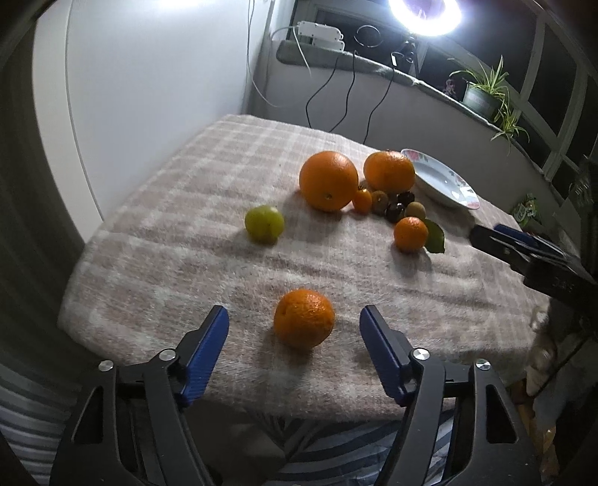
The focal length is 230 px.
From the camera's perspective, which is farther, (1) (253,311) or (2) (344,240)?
(2) (344,240)

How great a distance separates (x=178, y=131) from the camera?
0.999 feet

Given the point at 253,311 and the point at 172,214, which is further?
the point at 172,214

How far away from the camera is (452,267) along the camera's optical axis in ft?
0.753

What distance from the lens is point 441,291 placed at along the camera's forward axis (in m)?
0.201

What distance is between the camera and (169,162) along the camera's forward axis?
268 mm

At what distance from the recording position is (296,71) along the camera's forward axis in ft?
1.762

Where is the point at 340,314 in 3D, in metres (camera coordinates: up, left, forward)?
(-0.050, -0.035, 0.169)

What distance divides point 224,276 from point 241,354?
0.063 meters

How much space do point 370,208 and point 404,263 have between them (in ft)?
0.263

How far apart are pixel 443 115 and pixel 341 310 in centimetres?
75.7

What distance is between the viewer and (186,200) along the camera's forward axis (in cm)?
22.1

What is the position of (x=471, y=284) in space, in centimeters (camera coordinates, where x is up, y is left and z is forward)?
(-4.3, -21.1, 21.6)

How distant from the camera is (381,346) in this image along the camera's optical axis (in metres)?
0.084

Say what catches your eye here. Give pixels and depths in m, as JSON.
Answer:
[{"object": "small orange", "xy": [304, 323], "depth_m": 0.127}, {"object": "checked cloth", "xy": [168, 261], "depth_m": 0.169}]

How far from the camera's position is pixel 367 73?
50.5cm

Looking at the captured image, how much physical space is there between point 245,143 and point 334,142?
0.557 feet

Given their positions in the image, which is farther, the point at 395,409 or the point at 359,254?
the point at 359,254
